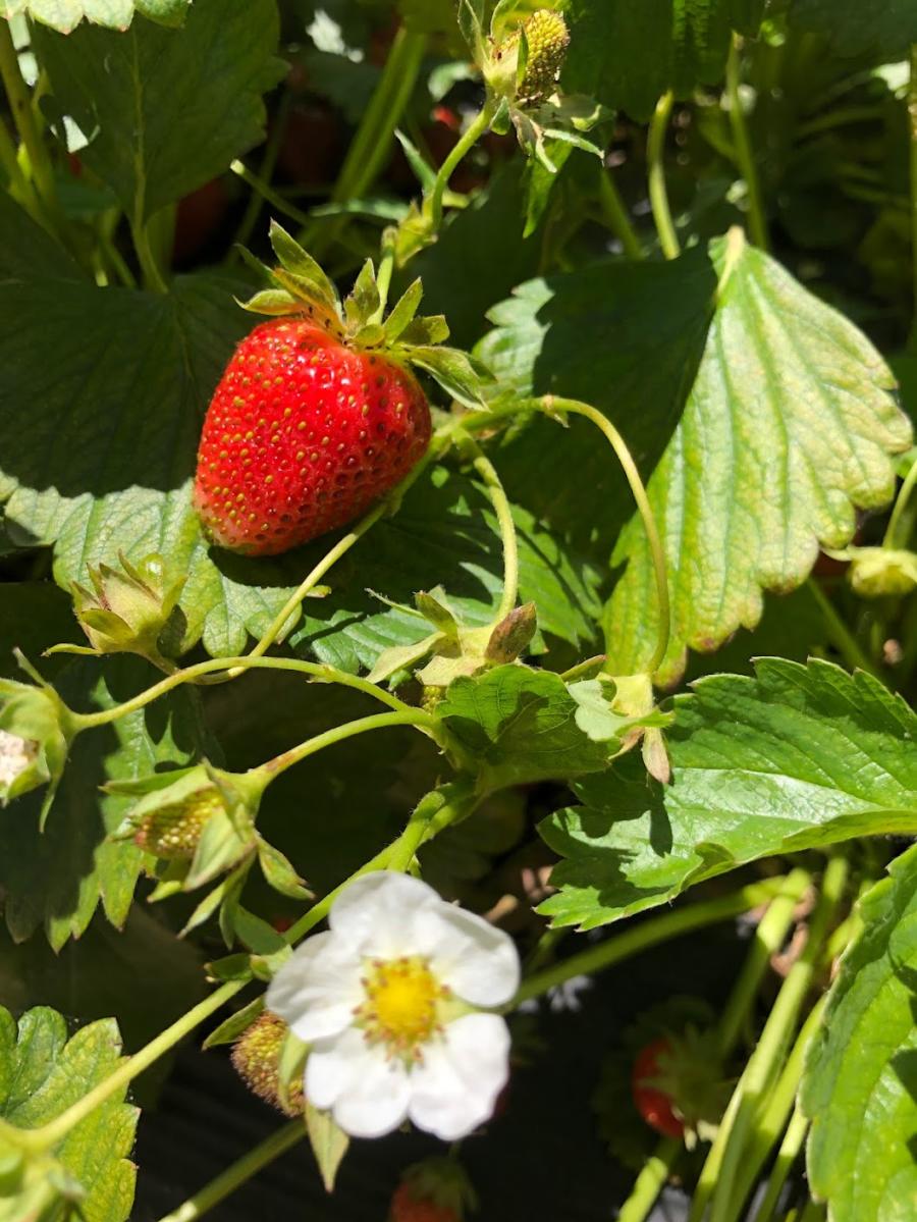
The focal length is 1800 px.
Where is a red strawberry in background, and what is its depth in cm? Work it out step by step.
Position in the image: (319, 409)
Opposite edges: (228, 547), (417, 281)
Span in pixels = √((417 − 228)² + (547 − 281)²) = 326 px
Actual span ≈ 4.3 cm
Depth = focal length × actual span / span in pixels = 1800 × 4.3 / 326 = 23.7 cm
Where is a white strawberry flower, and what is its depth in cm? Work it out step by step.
Position in the image: (399, 1011)
Opposite edges: (375, 873), (426, 1130)
Span in pixels = √((426 − 375)² + (1130 − 873)²) = 262 px
Actual span ≈ 2.9 cm
Depth = focal length × actual span / span in pixels = 1800 × 2.9 / 262 = 19.9 cm
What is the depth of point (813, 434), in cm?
27.1
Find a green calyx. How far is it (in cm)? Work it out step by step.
Position in the image: (367, 317)
Opposite edges: (250, 258), (488, 380)
Span in pixels = √((488 − 250)² + (380 − 258)²) = 267 px
Actual span ≈ 3.5 cm
Depth = focal length × actual span / span in pixels = 1800 × 3.5 / 267 = 23.6 cm
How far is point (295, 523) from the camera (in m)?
0.241
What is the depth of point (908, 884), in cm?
24.0
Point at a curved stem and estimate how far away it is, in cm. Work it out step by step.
Position in the image: (240, 668)
Opposite edges: (72, 713), (414, 709)
Span in pixels = √((414 − 72)² + (713 − 709)²) = 342 px
Actual span ≈ 4.1 cm
Depth = focal length × actual span / span in pixels = 1800 × 4.1 / 342 = 21.6 cm
